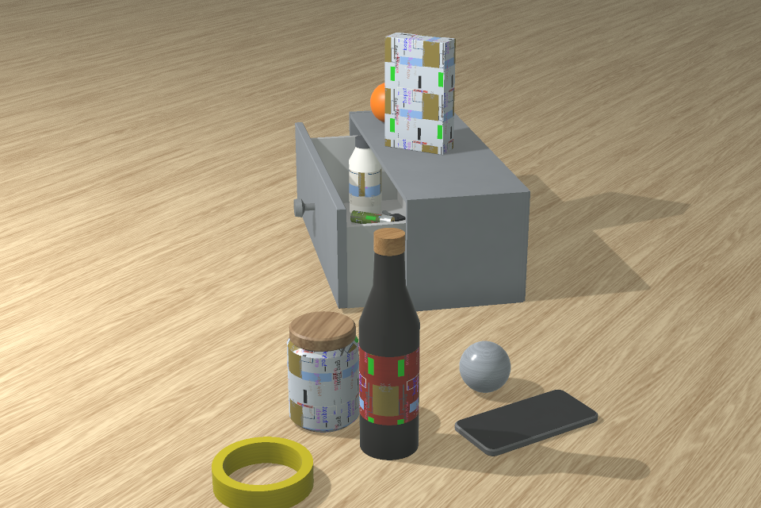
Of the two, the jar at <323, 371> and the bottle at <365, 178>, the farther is the bottle.
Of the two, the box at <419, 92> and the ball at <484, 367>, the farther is the box.
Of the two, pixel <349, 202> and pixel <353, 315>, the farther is pixel <349, 202>.
